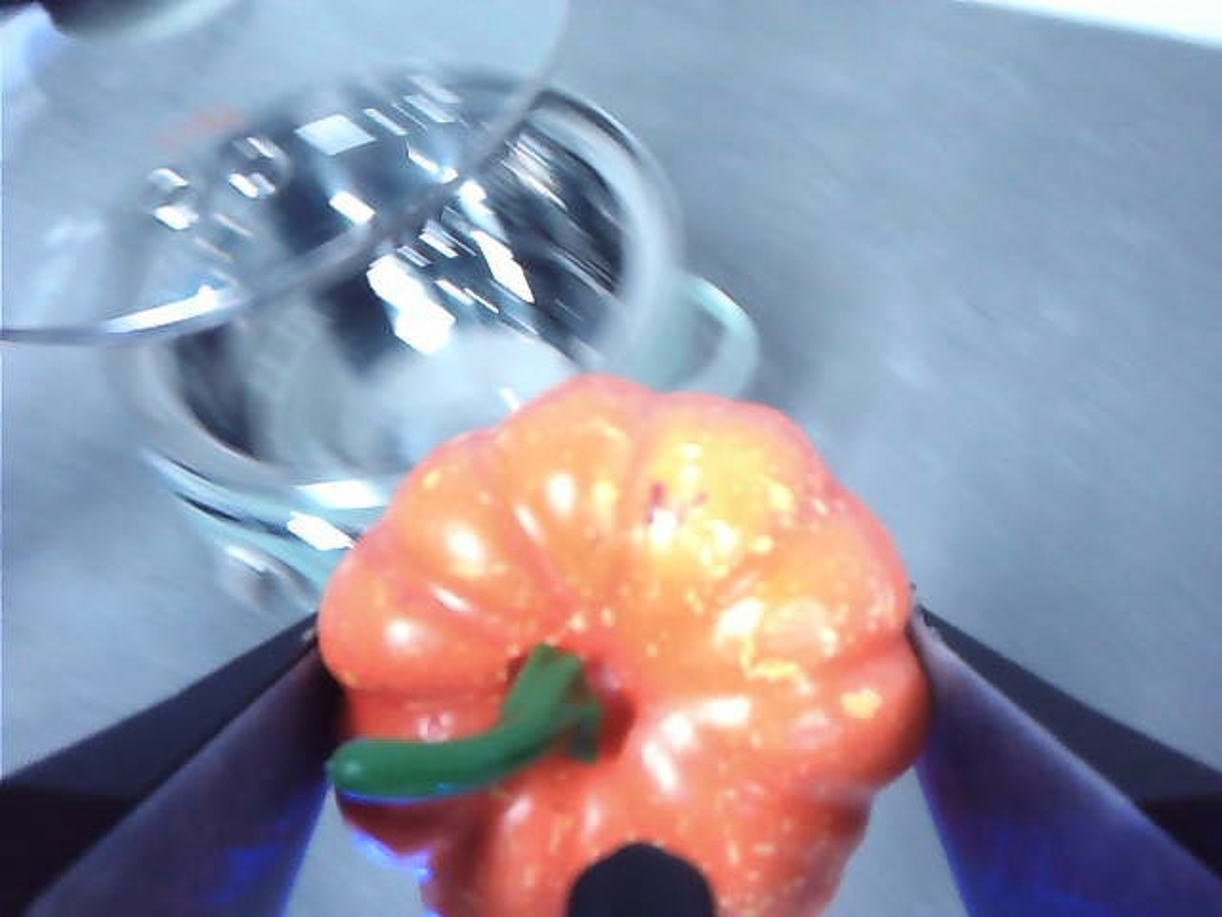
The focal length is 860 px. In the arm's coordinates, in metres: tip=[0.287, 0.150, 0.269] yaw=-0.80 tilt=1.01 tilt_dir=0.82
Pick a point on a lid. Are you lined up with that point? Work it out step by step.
Lid: at (210, 153)
Spot straight below the gripper: (625, 622)
Gap right in the image ≈ -0.202 m
Gap up in the image ≈ 0.295 m
Image right, in the arm's axes = (cos(yaw), sin(yaw)) = (cos(-0.80), sin(-0.80)) = (0.697, -0.717)
Image up, in the arm's axes = (-sin(yaw), cos(yaw)) = (0.717, 0.697)
Move = gap right × image right + gap up × image up = -0.202 × (0.697, -0.717) + 0.295 × (0.717, 0.697) = (0.071, 0.350) m
New position = tip + move = (0.287, 0.150) + (0.071, 0.350) = (0.358, 0.500) m
Distance to move = √(0.071² + 0.350²) = 0.357 m
Lined up (within 0.02 m)? 0.357 ≥ 0.02, so no
